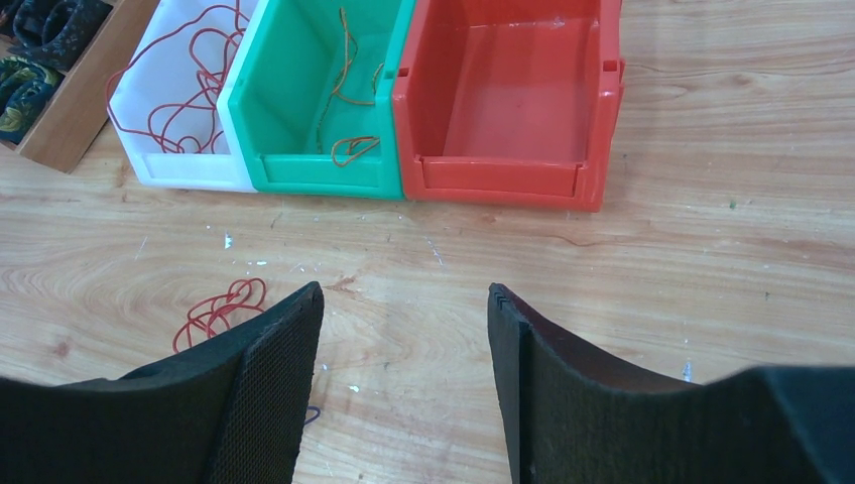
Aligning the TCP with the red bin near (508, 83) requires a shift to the right.
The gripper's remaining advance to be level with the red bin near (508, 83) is 21.8 centimeters.
